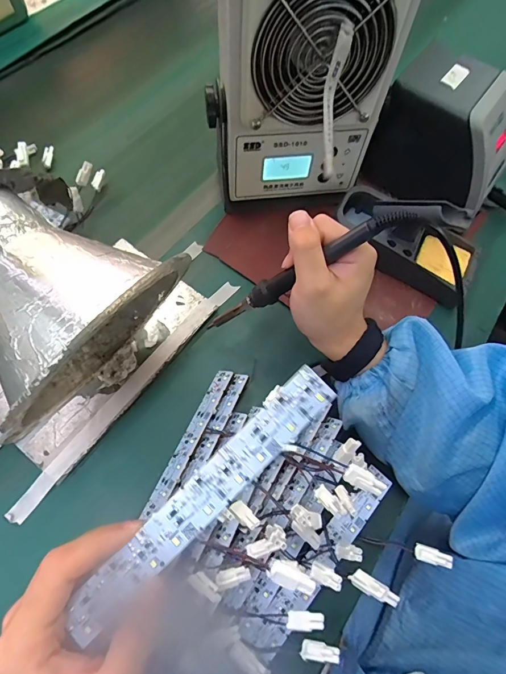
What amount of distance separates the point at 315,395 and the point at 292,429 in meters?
0.02

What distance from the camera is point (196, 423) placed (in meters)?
0.34

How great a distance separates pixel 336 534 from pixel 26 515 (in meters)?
0.26

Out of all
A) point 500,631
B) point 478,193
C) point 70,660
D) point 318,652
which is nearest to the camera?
point 70,660

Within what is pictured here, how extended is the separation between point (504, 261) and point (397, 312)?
0.16m

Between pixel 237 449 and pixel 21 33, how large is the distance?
2.547ft

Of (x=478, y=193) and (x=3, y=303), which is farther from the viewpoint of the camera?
(x=478, y=193)

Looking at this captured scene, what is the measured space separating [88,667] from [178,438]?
0.565 ft

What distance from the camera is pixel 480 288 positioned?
42.7 centimetres

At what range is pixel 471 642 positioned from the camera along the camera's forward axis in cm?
30.3

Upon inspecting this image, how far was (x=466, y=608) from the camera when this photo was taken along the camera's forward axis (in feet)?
1.05

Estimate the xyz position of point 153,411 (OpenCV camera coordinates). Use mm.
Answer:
(-95, 71, 356)

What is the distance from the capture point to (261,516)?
314mm

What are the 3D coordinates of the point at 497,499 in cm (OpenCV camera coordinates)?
(20.1, 13.4, 30.7)

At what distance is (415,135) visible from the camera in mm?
409

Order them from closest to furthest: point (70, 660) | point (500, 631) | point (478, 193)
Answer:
point (70, 660), point (500, 631), point (478, 193)

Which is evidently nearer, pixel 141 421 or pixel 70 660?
pixel 70 660

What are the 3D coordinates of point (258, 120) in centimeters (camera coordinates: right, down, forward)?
(0.5, -20.0, 34.6)

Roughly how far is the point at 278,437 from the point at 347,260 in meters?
0.15

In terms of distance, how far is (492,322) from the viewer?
1.374ft

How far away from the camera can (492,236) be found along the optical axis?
1.493 feet

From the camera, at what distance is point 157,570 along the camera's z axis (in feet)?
0.67

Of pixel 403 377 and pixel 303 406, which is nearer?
pixel 303 406
